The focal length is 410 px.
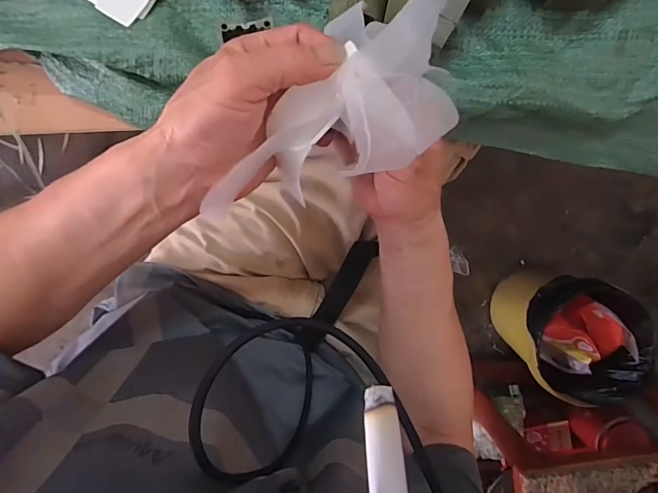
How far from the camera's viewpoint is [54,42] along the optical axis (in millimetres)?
315

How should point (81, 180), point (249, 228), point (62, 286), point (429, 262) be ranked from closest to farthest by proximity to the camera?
point (81, 180) → point (62, 286) → point (429, 262) → point (249, 228)

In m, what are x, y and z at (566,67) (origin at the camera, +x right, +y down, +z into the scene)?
(0.214, -0.161, 0.345)

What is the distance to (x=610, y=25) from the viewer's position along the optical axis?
0.343 meters

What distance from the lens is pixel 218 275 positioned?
45.0 cm

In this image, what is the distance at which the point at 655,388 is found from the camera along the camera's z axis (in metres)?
0.889

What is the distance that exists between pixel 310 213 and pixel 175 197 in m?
0.189

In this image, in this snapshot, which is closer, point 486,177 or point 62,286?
point 62,286

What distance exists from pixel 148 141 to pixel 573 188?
1.159 metres

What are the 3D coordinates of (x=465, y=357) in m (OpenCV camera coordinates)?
(0.131, 0.106, 0.390)

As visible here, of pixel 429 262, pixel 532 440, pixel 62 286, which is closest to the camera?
pixel 62 286

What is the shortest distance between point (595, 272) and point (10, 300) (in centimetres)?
129.8

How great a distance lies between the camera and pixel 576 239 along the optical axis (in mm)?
1126

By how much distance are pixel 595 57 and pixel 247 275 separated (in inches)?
15.66

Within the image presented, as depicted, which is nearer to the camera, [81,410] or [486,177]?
[81,410]

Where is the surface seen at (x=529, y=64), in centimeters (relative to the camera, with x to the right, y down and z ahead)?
(17.8, -16.1, 34.1)

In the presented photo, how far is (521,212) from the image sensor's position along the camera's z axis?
3.684 ft

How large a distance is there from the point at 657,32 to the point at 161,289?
533 mm

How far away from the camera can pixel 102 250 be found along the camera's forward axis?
0.907 feet

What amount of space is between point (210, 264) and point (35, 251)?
7.43 inches

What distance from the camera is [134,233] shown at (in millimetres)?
273

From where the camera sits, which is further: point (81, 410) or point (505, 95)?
point (505, 95)

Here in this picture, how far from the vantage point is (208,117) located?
21.8cm
